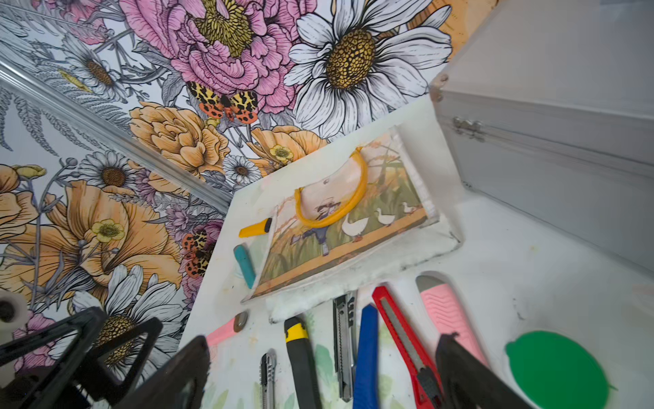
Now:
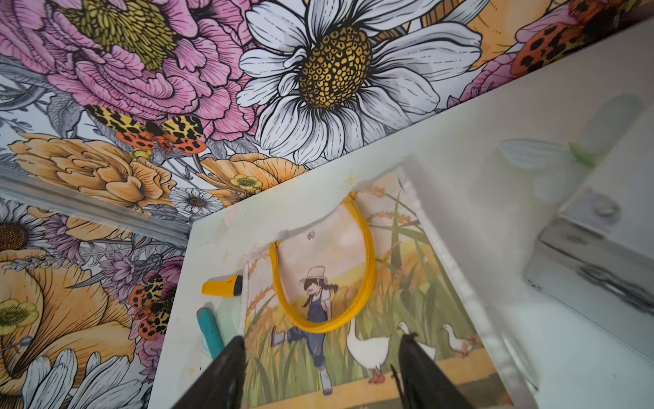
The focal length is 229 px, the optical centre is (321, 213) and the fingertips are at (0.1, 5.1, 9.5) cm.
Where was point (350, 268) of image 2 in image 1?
[351, 191]
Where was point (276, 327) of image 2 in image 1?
[295, 234]
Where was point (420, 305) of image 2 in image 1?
[391, 197]
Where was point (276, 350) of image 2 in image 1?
[293, 245]
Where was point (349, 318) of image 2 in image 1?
[345, 211]
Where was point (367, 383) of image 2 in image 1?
[351, 243]
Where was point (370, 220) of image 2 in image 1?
[368, 163]
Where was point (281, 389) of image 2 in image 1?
[295, 262]
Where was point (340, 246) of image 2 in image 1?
[346, 183]
